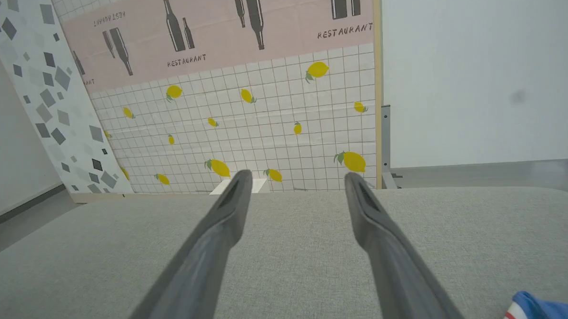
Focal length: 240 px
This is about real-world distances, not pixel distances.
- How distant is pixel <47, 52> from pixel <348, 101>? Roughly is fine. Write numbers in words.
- One hundred thirty-seven centimetres
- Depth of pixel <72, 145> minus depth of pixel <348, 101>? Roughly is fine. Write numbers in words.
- Forty-four centimetres
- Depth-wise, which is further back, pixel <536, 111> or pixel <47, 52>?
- Pixel <47, 52>
